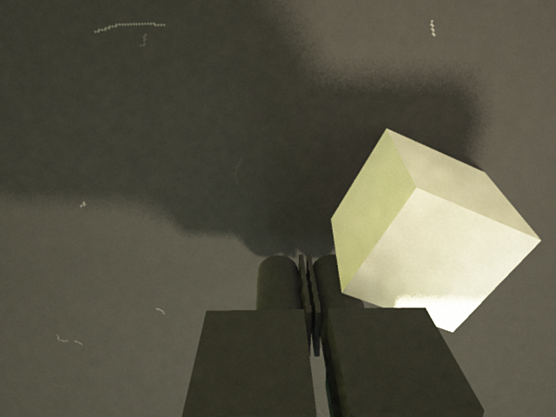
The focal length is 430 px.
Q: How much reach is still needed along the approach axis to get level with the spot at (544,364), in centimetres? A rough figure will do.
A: Around 2 centimetres
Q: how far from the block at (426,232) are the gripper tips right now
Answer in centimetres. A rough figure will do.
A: Around 5 centimetres
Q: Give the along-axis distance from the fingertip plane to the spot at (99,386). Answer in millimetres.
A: Around 31 millimetres
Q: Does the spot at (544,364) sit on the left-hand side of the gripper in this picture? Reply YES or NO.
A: NO
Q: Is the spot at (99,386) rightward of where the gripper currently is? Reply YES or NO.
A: NO
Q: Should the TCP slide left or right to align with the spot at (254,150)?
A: Left
